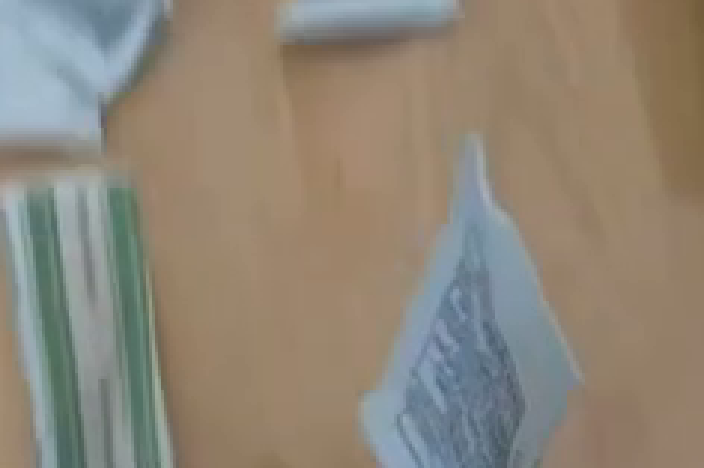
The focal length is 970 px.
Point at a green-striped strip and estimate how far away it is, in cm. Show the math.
Pixel: (88, 335)
Edges: (22, 356), (155, 338)
Span in the image = sqrt((155 - 22)^2 + (356 - 338)^2) = 134 px
Actual span: about 3.4 cm
Distance from the camera = focal length * actual span / span in the image = 970 * 3.4 / 134 = 24.6 cm
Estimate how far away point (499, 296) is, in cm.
12.6
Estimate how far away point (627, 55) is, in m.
0.265
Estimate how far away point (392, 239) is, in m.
0.252
